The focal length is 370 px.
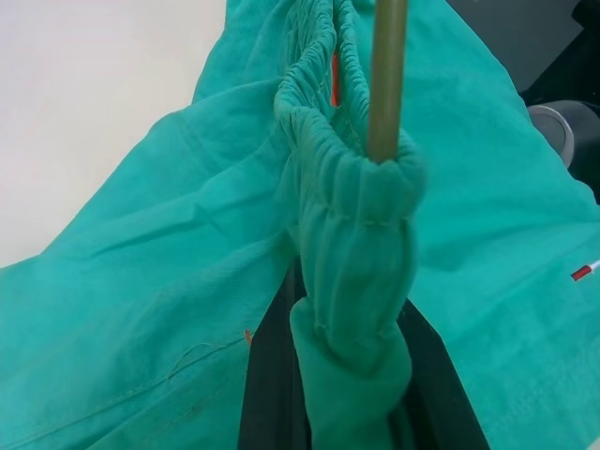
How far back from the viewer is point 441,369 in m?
0.061

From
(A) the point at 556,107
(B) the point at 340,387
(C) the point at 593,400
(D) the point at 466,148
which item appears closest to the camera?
(B) the point at 340,387

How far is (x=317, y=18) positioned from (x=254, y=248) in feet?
0.257

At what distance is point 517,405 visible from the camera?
0.108 metres

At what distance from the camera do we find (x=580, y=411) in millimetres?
108

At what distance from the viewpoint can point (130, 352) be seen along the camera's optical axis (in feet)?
0.383

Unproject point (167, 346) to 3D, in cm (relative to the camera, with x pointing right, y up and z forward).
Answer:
(-4.2, -3.8, 11.7)

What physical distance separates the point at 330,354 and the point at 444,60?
142mm

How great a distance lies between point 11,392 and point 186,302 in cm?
6.7

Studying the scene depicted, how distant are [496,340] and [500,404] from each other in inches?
0.72

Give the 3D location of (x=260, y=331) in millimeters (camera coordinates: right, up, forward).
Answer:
(-7, -19, 68)

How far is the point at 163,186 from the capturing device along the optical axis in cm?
14.9

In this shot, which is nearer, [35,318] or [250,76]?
[35,318]

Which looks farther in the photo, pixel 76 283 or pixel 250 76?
pixel 250 76

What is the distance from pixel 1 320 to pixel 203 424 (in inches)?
3.43

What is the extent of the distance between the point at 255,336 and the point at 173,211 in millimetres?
87

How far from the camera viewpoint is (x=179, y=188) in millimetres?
148

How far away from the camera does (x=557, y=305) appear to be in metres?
0.120

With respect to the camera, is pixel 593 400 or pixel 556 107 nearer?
pixel 593 400

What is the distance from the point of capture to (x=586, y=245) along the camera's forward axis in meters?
0.130

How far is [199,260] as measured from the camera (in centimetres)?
12.9

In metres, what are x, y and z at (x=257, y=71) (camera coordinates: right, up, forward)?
(-0.020, 0.073, 0.172)

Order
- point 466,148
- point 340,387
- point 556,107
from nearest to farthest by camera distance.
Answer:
1. point 340,387
2. point 466,148
3. point 556,107
